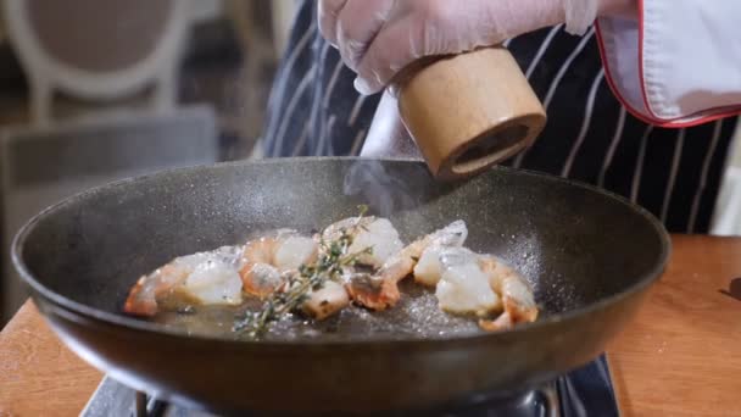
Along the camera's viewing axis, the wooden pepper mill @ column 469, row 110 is twenty-three inches out.
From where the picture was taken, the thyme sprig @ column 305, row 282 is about twenty-three inches away.
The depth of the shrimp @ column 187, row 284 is twenty-four inches.
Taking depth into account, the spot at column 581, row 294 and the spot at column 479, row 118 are four inches apart.
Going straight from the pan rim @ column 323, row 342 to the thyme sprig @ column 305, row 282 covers five inches.
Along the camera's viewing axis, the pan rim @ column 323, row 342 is nineteen inches out.
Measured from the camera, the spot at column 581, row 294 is twenty-four inches away.
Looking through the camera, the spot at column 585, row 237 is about twenty-five inches away.
